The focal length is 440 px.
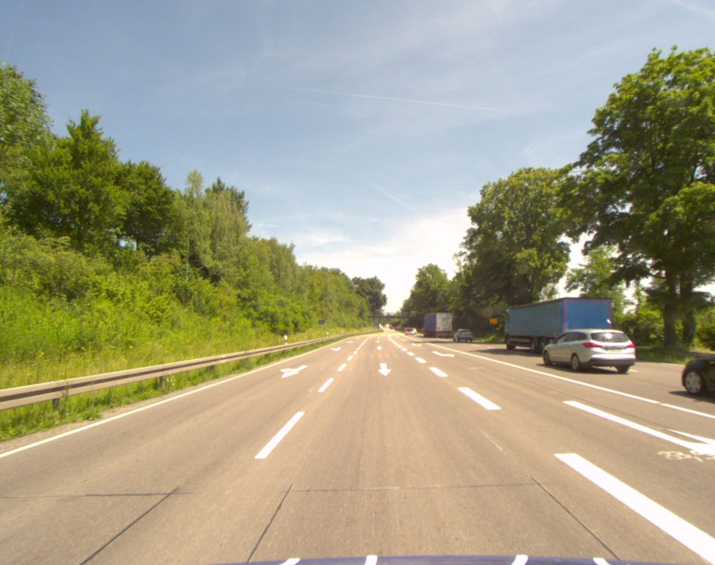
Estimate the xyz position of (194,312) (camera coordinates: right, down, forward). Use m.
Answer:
(-12.23, 2.41, 33.77)

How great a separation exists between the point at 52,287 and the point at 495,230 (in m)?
37.6

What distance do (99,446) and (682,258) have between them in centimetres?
2753

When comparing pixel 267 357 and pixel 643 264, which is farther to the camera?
pixel 643 264

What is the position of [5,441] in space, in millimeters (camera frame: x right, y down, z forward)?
(-5483, 2500, 6867)

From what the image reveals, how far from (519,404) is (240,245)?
43084mm

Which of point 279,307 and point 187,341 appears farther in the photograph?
point 279,307

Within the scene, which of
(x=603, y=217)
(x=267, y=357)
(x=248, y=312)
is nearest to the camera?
(x=267, y=357)

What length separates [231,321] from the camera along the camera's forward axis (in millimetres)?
34023

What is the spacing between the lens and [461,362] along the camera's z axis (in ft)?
64.8

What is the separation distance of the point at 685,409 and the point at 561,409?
2.28 metres

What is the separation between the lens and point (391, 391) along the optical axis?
1152 cm

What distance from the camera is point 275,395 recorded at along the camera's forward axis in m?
11.6

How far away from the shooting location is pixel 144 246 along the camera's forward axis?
127 feet

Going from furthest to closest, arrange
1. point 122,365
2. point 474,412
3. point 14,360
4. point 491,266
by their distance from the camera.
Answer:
point 491,266
point 122,365
point 14,360
point 474,412

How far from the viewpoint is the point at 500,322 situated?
63122 mm

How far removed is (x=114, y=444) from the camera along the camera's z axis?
683cm

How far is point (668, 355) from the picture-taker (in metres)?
23.7

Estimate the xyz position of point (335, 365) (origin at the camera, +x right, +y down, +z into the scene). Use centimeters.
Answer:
(-101, 397, 2066)

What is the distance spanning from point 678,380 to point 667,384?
1.54 m

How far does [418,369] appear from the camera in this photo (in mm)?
17094

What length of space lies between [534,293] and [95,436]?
1732 inches

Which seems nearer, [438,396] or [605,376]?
[438,396]
